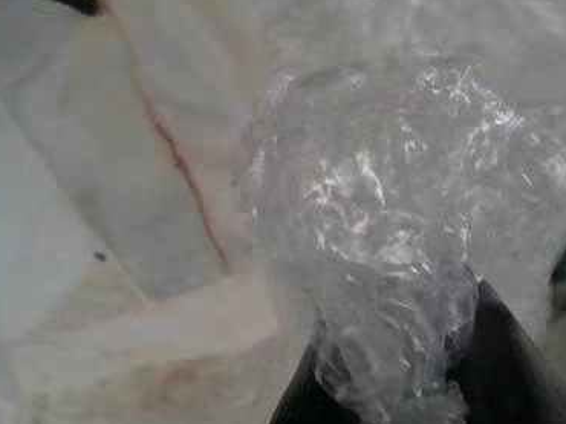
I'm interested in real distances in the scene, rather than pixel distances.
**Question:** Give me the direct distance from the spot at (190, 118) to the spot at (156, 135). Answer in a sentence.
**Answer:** They're about 0.05m apart.

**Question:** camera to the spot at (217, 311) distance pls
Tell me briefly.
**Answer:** Maybe 0.71m.

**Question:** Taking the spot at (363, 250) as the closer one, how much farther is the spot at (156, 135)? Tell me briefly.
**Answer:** Roughly 0.70m farther from the camera.

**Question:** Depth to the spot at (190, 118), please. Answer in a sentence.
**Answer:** The camera is 0.77m from the spot at (190, 118).

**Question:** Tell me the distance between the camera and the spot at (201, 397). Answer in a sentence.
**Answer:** It's about 0.71m away.

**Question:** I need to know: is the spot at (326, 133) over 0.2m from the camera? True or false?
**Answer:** False

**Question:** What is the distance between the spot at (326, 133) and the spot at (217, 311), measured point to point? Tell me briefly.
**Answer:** About 0.64m.

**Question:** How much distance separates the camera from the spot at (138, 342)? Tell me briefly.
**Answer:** Looks like 0.74m.

